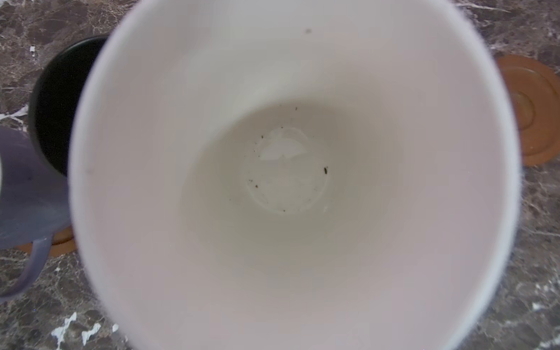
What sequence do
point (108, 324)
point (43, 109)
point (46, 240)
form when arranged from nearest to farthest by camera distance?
point (43, 109) → point (46, 240) → point (108, 324)

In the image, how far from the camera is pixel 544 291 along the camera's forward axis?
0.239 metres

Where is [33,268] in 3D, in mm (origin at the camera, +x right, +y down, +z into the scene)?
(-202, 71, 201)

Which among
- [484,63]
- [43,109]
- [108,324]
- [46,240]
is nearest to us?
[484,63]

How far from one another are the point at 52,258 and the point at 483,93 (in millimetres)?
341

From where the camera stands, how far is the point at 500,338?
9.30 inches

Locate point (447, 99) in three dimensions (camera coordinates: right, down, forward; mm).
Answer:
(35, -15, 50)

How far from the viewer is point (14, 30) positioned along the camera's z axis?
0.257 meters

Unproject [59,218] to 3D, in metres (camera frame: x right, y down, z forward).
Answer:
(-0.185, 0.033, 0.203)

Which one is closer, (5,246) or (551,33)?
(5,246)

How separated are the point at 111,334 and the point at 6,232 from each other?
12.9cm

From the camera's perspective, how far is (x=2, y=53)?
25.6 centimetres

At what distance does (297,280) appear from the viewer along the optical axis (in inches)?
3.15

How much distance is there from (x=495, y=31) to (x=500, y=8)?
0.027m

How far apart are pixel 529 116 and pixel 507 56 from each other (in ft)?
0.207

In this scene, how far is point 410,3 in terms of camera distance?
44 millimetres

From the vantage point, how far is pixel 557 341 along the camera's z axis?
0.775 ft

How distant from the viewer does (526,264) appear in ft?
0.789

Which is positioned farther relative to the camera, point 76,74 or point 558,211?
point 558,211

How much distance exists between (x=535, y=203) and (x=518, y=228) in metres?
0.031

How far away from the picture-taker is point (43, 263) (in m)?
0.207

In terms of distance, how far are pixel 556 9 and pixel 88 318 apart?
0.581 m
